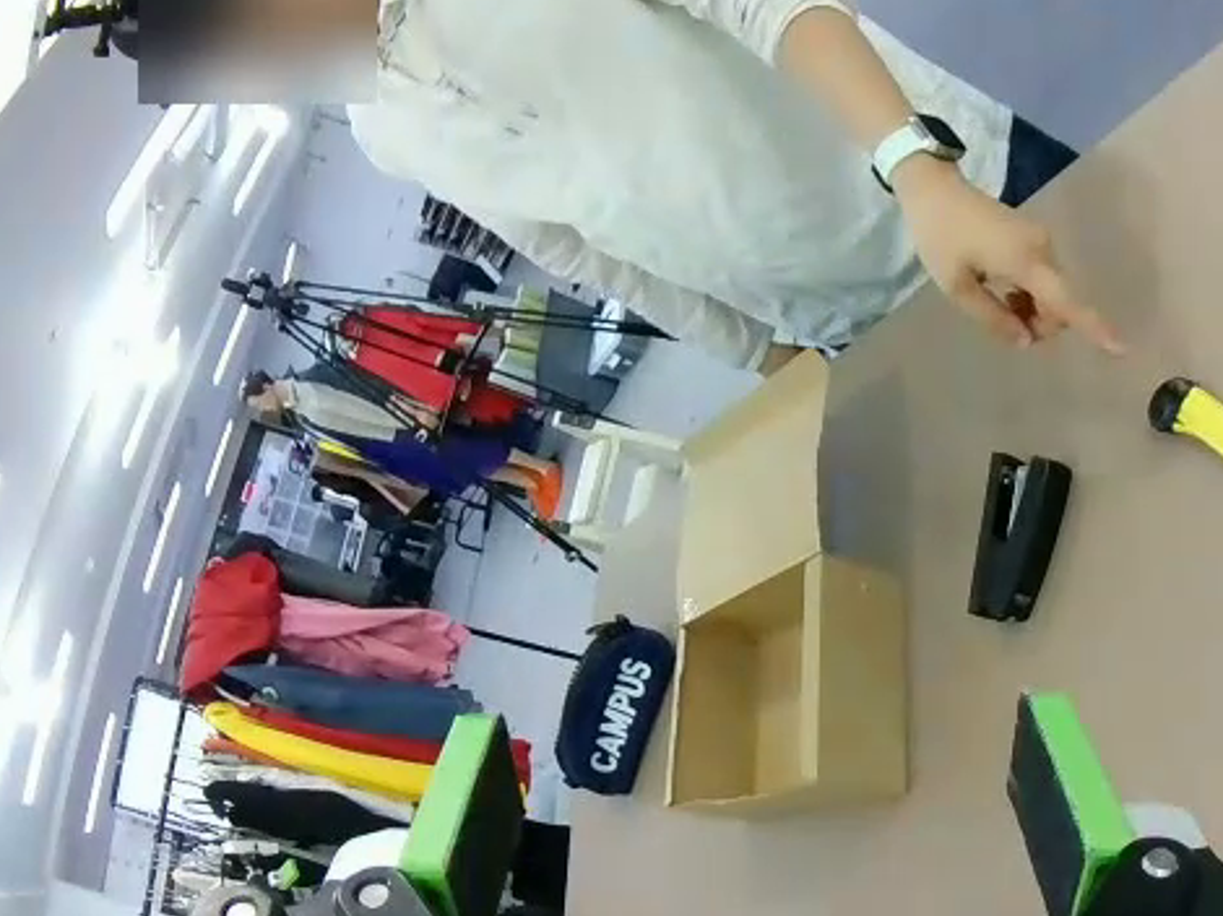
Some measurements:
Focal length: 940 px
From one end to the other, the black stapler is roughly 111 mm.
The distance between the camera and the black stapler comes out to 631 mm.
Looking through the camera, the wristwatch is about 618 mm away.
